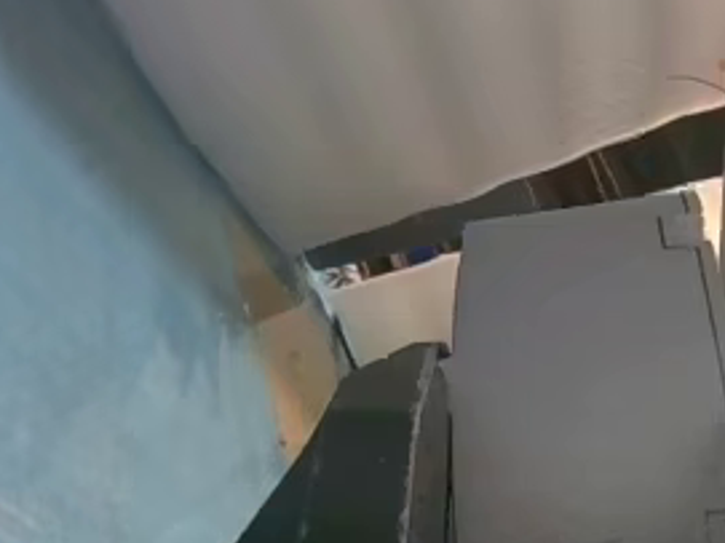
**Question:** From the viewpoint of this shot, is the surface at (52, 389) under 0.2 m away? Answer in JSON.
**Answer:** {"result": false}

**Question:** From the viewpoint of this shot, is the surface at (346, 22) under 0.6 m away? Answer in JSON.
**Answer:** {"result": false}

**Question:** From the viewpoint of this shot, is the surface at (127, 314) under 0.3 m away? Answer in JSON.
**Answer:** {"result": false}

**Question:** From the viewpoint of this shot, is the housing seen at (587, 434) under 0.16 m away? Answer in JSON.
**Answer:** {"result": true}

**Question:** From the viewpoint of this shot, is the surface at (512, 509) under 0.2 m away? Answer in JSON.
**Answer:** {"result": true}

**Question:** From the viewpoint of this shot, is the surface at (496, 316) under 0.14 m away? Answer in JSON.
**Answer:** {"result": true}

